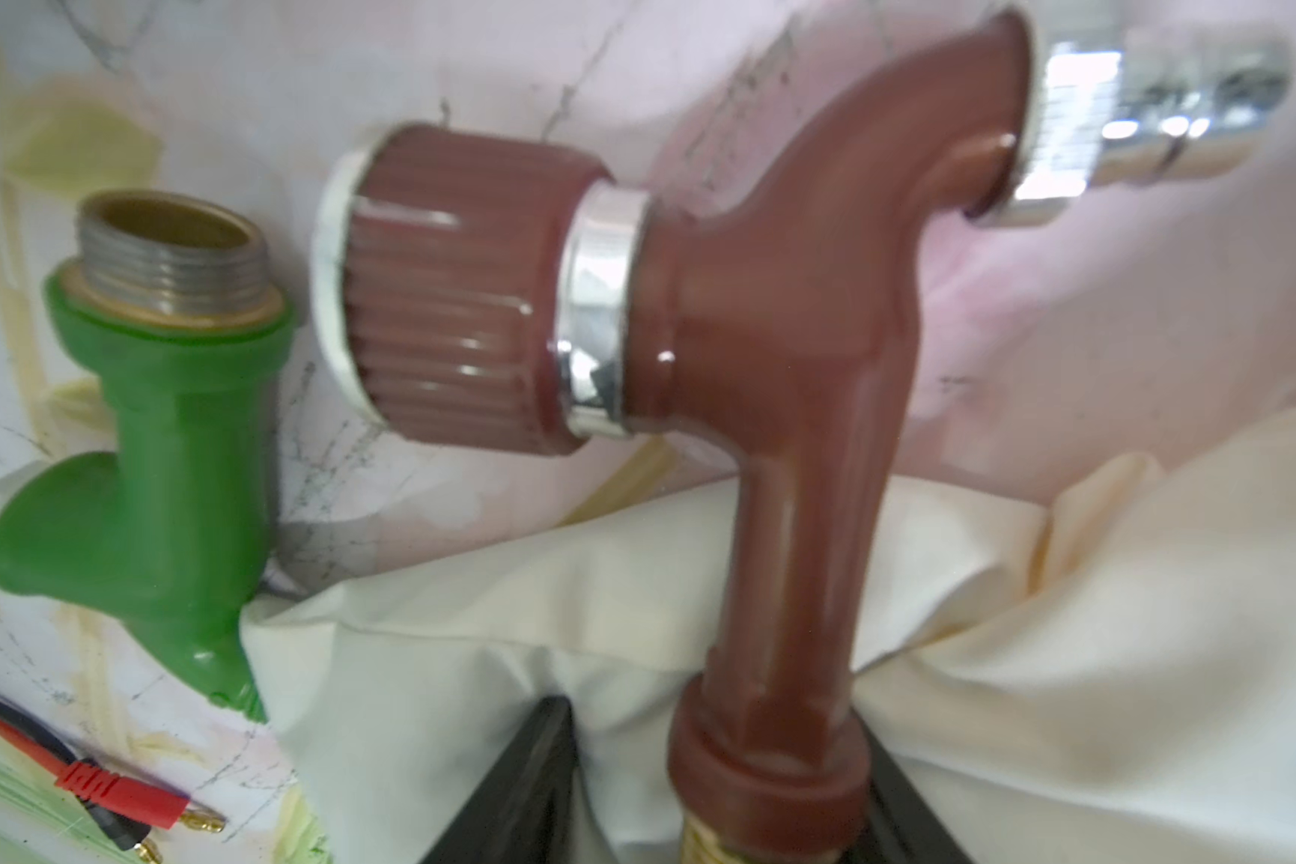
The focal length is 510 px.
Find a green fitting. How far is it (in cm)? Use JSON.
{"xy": [153, 466], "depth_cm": 8.5}
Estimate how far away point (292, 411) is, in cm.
10.3
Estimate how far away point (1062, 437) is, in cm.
9.1
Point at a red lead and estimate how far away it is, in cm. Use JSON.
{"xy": [123, 794], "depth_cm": 15.8}
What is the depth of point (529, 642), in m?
0.08
